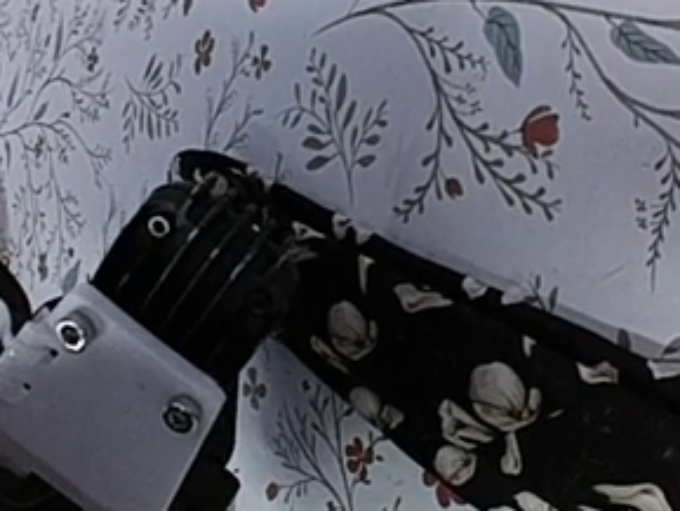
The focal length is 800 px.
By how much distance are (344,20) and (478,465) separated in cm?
14.2

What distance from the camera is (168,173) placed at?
1.085ft

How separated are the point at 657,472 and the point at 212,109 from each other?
0.218 meters

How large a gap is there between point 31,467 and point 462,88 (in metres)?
0.144

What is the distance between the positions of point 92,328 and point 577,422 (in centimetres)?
10.3

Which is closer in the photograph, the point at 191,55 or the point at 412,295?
the point at 412,295

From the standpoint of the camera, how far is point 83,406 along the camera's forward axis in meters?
0.156

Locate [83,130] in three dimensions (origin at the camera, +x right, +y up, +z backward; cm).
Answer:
(-14.0, 6.6, -41.8)

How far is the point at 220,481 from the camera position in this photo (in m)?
0.204

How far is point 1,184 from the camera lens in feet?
1.797

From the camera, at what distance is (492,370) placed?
0.614ft

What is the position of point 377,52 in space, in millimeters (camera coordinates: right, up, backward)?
(10, 60, -234)

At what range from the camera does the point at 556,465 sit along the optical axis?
172 mm

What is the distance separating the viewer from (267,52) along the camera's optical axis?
28.0 centimetres

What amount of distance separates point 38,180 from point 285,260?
37.2cm

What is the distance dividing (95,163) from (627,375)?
1.023 feet

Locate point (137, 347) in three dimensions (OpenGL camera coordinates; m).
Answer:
(-0.037, -0.017, -0.145)

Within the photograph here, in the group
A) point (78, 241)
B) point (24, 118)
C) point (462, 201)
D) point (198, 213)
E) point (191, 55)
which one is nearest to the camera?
point (198, 213)

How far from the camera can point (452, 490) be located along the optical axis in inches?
7.80

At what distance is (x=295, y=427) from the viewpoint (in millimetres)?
259

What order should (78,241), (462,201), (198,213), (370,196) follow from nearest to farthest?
(198,213), (462,201), (370,196), (78,241)

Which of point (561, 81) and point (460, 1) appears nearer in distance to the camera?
point (561, 81)

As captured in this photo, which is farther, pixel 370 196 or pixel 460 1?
pixel 370 196
